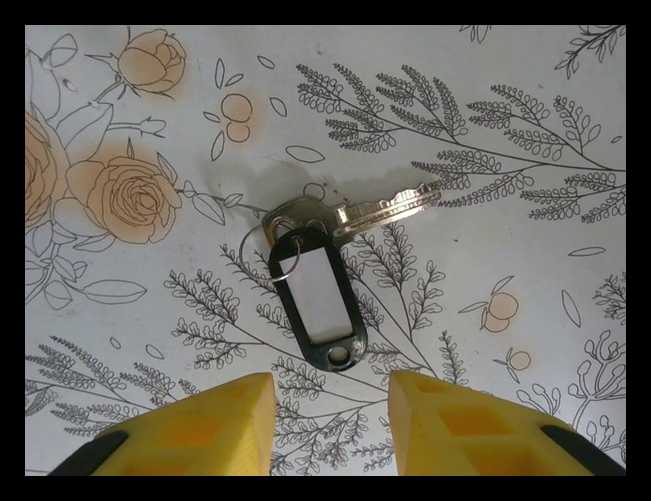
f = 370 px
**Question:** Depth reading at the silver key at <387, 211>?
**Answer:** The silver key at <387, 211> is at a depth of 109mm.

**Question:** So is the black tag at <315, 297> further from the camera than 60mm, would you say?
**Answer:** yes

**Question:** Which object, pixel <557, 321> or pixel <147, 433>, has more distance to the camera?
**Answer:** Given pixel <557, 321> and pixel <147, 433>, the farther one from the lens is pixel <557, 321>.

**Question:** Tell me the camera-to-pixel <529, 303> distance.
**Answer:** The camera is separated from pixel <529, 303> by 115mm.

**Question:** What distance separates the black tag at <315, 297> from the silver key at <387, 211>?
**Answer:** The black tag at <315, 297> and the silver key at <387, 211> are 34mm apart.

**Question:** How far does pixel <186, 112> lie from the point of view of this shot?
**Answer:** Pixel <186, 112> appears at a camera distance of 104mm.

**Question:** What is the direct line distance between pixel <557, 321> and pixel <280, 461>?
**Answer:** distance from pixel <557, 321> to pixel <280, 461> is roughly 105mm

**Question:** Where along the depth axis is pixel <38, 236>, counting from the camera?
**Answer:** The distance from the camera to pixel <38, 236> is 113mm.

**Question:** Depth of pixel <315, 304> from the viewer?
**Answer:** Pixel <315, 304> has a depth from the camera of 114mm.

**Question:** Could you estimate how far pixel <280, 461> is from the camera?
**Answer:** From the lens, pixel <280, 461> is about 129mm away.

